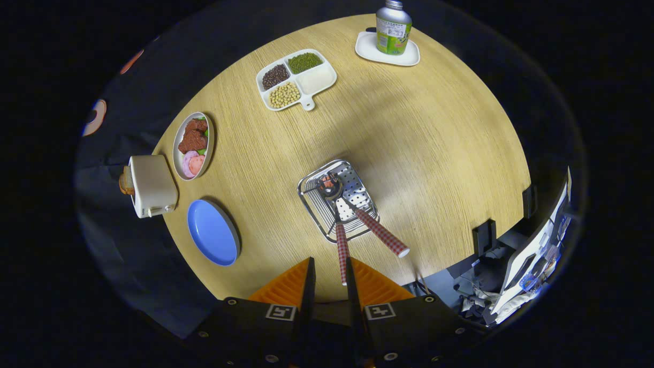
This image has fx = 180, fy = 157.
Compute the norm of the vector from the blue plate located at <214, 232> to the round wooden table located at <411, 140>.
19.7 in
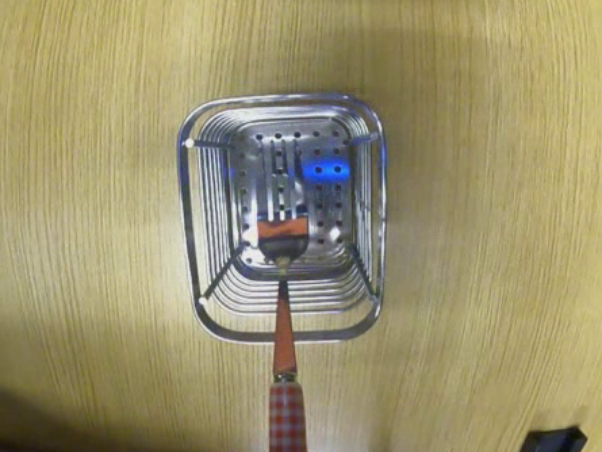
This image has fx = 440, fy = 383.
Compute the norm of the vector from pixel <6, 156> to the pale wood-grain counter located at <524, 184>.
13.4 in
